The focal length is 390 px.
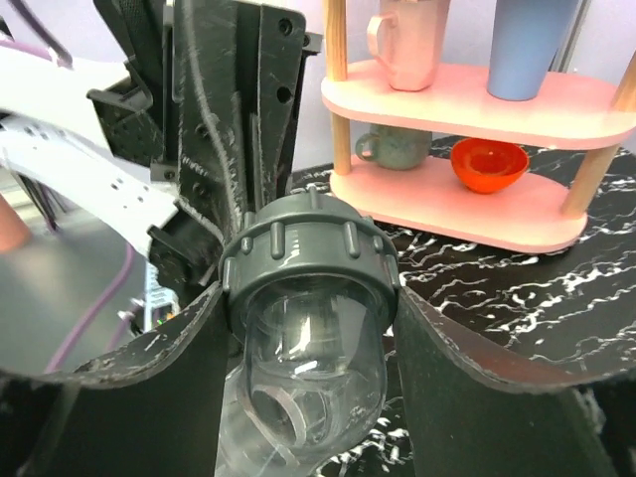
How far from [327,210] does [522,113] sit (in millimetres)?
428

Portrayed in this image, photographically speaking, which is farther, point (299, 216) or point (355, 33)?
point (355, 33)

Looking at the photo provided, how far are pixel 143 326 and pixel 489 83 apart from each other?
549mm

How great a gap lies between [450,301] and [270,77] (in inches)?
16.11

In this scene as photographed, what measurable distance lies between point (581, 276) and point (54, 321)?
722 millimetres

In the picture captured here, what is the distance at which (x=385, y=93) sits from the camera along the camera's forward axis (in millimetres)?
518

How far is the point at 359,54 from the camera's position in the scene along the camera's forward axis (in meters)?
0.661

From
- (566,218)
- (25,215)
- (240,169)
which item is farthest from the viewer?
(25,215)

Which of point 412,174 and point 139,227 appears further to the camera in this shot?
point 412,174

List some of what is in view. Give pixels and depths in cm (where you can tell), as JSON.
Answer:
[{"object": "grey ring", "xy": [310, 260]}, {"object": "red bowl", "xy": [487, 164], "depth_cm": 61.1}]

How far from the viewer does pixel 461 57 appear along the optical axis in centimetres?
75.0

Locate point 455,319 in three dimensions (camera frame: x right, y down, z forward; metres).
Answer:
(0.167, 0.096, 0.486)

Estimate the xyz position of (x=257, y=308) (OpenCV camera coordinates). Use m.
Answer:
(-0.021, 0.021, 0.126)

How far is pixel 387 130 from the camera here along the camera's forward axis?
622 mm

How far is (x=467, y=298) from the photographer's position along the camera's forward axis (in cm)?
50.7

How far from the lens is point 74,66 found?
0.330 metres

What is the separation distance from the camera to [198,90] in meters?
0.172

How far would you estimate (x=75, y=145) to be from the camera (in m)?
0.417
